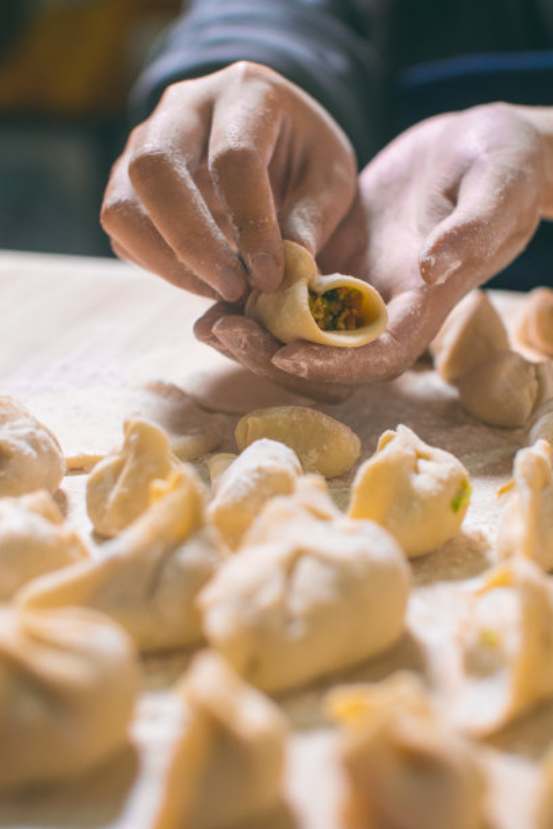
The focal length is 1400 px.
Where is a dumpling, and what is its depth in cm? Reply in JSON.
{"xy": [308, 602], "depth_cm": 33.1}
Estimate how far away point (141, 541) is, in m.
0.345
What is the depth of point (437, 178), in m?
0.489
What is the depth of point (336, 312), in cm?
44.5
